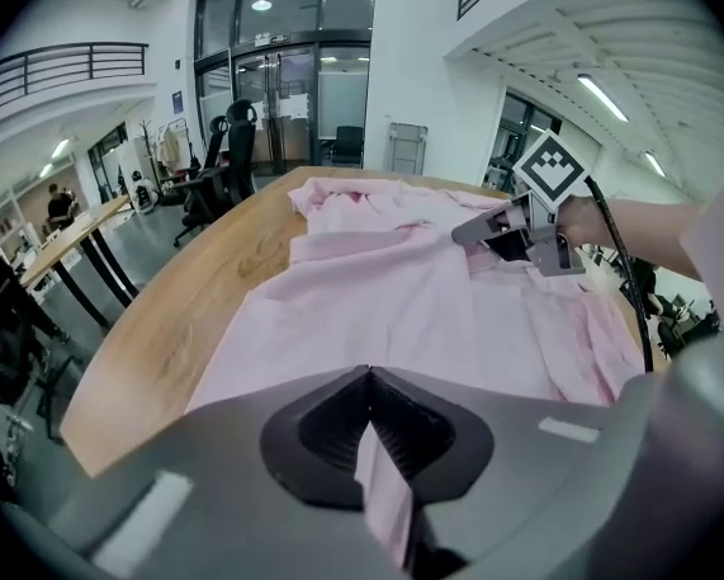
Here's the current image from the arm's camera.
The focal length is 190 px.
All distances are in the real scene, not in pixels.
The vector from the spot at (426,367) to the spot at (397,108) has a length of 3.8m.
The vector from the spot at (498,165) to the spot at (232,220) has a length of 4.9m.
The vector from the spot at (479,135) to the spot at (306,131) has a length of 3.3m.
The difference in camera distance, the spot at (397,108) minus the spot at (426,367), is 2.2m.
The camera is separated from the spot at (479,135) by 2.5m.
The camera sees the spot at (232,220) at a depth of 0.3m.
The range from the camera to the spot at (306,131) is 2.9m.
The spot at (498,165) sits 3.1m from the camera.
